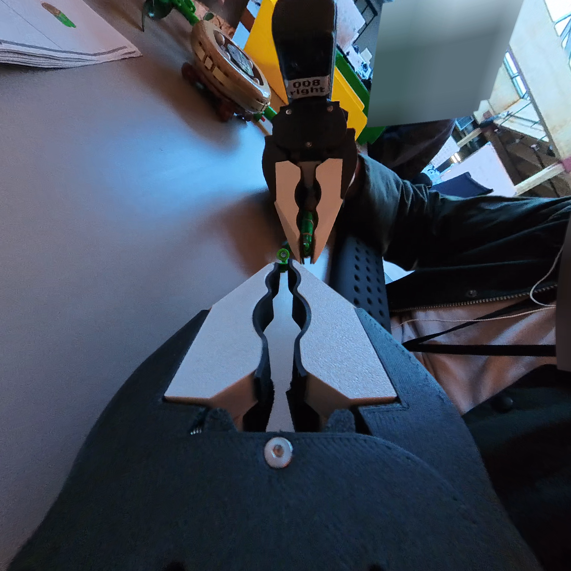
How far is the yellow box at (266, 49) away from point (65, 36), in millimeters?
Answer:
405 mm
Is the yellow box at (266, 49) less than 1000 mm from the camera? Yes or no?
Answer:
yes
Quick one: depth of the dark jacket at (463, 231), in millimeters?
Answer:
390 mm
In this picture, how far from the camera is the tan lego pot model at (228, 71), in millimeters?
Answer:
250 mm
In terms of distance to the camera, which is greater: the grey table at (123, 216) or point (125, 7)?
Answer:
point (125, 7)
